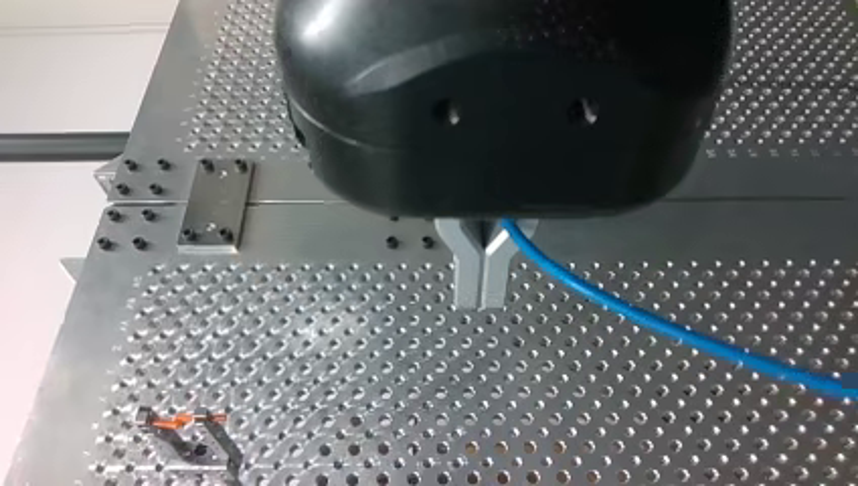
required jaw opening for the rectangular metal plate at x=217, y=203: 51mm
